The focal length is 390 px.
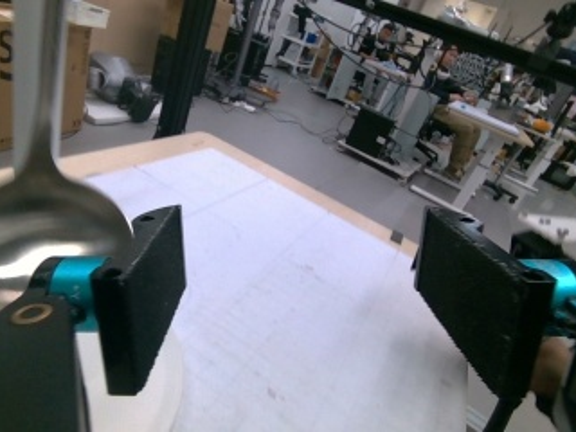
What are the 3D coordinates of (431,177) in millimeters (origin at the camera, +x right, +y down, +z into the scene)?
(1309, -357, 3676)

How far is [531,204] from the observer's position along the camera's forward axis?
3969 mm

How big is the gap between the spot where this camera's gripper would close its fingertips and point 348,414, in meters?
0.28

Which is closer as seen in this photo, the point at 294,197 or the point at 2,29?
the point at 294,197

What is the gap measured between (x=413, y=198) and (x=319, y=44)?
296.4cm

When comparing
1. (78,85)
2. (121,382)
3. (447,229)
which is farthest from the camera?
(78,85)

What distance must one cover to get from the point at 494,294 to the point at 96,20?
2.07m

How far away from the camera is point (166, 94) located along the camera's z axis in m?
1.41

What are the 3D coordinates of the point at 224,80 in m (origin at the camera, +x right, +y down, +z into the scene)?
(-0.597, -1.260, 3.589)

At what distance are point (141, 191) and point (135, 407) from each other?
1.033 ft

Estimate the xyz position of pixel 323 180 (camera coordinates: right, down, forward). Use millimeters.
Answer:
(227, -232, 2608)

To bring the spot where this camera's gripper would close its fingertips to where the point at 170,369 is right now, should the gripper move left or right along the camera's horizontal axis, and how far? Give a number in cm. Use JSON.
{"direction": "left", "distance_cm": 9.3}

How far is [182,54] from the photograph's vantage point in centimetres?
134.4

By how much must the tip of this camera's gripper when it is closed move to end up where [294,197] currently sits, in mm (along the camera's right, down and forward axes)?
(7, -40, 561)

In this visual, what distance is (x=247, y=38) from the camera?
11.180 ft

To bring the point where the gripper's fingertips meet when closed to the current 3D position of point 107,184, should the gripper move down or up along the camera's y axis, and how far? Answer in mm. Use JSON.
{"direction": "up", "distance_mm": 49}

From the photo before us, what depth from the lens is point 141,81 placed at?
2.42 metres

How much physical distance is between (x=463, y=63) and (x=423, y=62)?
735 mm

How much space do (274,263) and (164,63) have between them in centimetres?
283.7

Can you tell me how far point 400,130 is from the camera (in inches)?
131.46

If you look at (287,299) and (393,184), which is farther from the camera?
(393,184)

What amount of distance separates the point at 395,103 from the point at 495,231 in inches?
53.75

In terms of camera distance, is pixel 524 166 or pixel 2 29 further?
pixel 524 166

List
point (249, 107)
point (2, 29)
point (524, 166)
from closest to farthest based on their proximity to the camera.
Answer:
point (2, 29), point (249, 107), point (524, 166)

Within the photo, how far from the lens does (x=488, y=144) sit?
9.425 ft

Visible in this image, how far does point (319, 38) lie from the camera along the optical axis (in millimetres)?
4983

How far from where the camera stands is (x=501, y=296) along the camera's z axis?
0.08 metres
